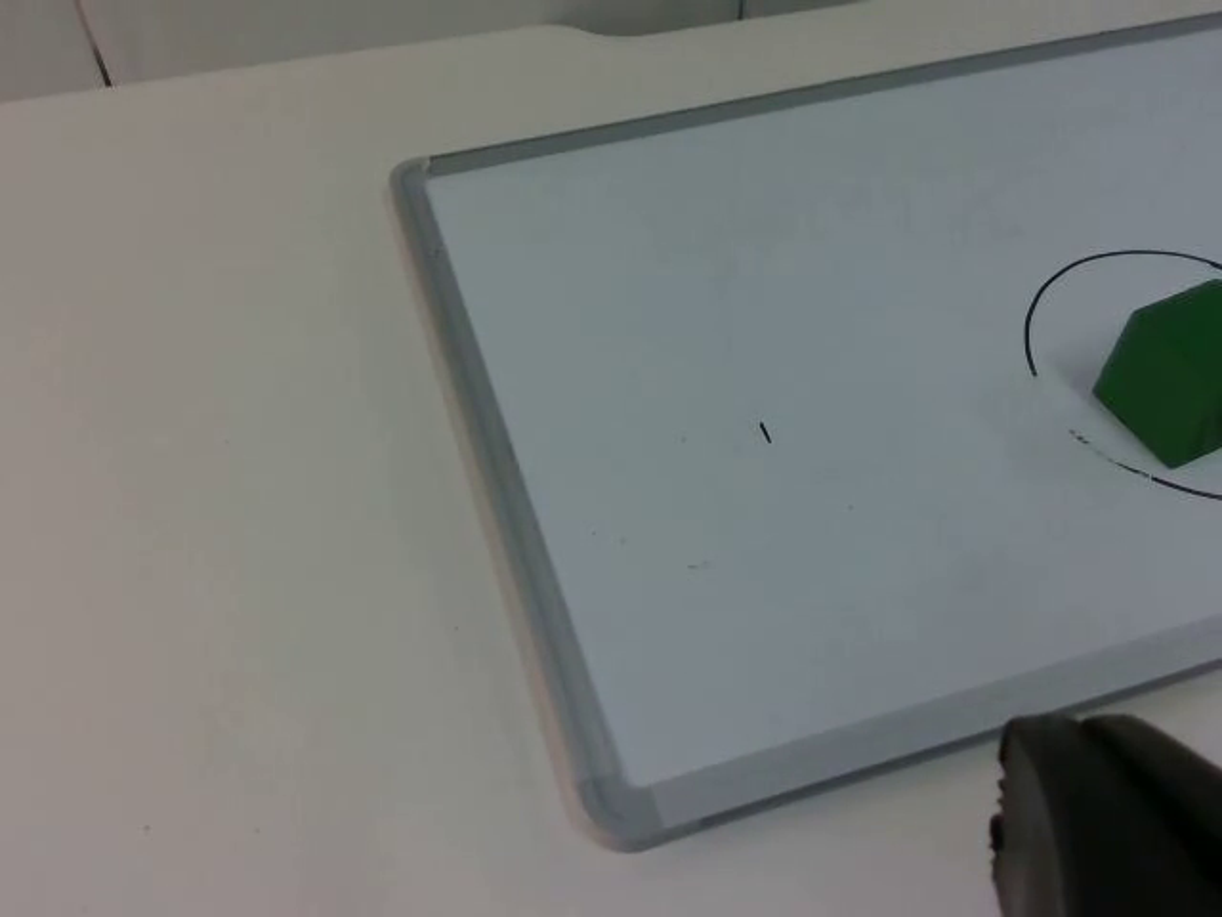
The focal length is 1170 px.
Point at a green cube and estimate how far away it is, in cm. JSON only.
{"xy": [1159, 381], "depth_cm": 48.1}
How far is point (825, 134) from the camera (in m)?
0.646
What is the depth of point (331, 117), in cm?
66.3
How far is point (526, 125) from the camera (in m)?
0.661
